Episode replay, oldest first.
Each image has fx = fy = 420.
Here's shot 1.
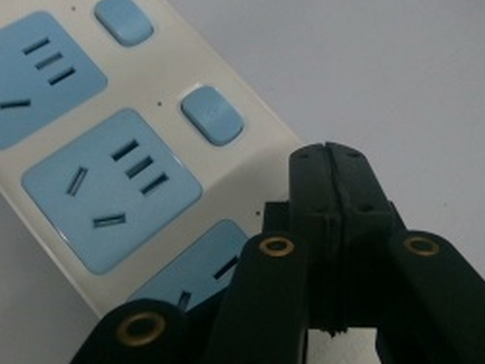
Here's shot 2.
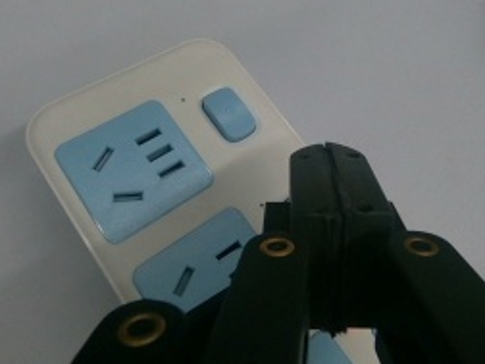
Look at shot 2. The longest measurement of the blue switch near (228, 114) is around 2 cm.
